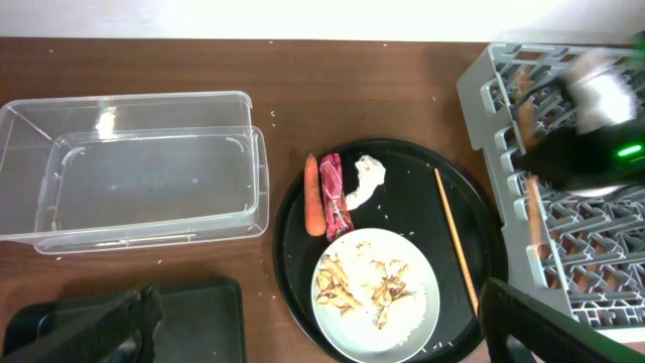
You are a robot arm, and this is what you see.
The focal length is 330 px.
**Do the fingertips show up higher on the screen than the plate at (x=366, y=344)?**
Yes.

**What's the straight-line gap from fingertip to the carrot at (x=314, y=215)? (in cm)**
39.5 cm, roughly.

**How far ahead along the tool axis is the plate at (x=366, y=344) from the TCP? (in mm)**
The plate at (x=366, y=344): 236 mm.

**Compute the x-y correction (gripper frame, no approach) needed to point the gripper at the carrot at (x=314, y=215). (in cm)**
You'd move 1.3 cm left and 18.7 cm down.

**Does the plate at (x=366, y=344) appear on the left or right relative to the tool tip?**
Going by the photo, right.

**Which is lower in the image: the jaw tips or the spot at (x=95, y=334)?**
In the image, the spot at (x=95, y=334) appears lower than the jaw tips.

